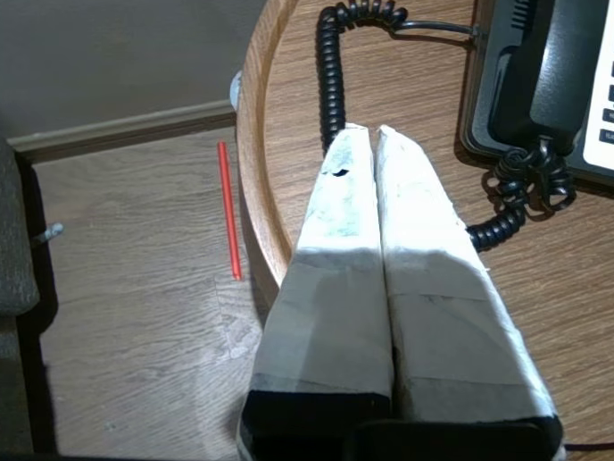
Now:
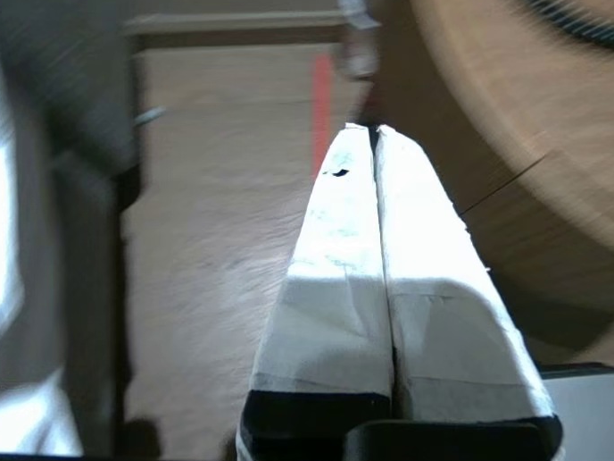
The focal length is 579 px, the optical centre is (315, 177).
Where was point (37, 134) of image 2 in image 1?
out of view
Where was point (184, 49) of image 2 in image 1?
[77, 154]
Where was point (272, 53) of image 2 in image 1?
[170, 142]
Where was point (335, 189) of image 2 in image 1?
on the gripper
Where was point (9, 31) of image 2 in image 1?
out of view
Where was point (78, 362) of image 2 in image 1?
out of view
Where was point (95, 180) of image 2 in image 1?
out of view
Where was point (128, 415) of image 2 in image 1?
out of view
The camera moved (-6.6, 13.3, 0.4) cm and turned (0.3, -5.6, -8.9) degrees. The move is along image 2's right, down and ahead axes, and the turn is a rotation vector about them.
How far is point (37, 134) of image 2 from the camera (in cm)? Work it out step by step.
Same point in image 1: out of view, so can't triangulate
Depth: about 52.2 cm
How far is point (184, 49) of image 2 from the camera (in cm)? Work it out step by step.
Same point in image 1: (77, 154)
Lens distortion: small
With the camera's turn undone = (77, 154) rotated by (-0.3, 5.6, 8.9) degrees = (147, 127)
Shift in y = 127 - 49 = 78 px
Pixels from centre = 127 - 177 = -50 px
Depth = (focal length * move down - pixels from centre * move ahead) / shift = (579 * 13.3 - (-50) * 0.4) / 78 = (7700.7 - (-20)) / 78 = 7720.7 / 78 = 99.0 cm
